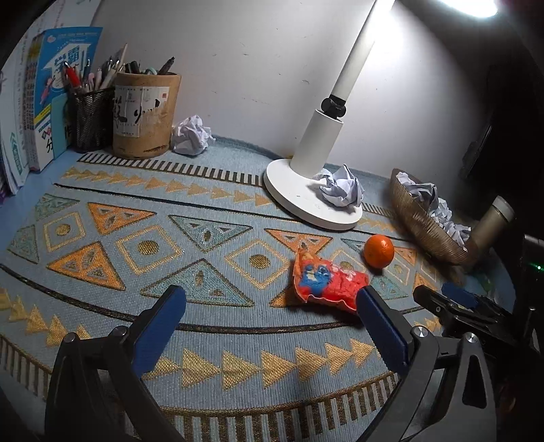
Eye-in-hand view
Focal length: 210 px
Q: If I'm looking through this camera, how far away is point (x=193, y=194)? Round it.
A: 9 in
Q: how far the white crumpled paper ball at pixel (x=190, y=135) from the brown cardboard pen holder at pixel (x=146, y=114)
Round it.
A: 3 in
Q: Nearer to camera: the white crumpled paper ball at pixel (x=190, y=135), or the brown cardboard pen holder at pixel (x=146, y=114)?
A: the brown cardboard pen holder
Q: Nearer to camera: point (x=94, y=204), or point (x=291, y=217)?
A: point (x=94, y=204)
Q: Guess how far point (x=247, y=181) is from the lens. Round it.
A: 11 in
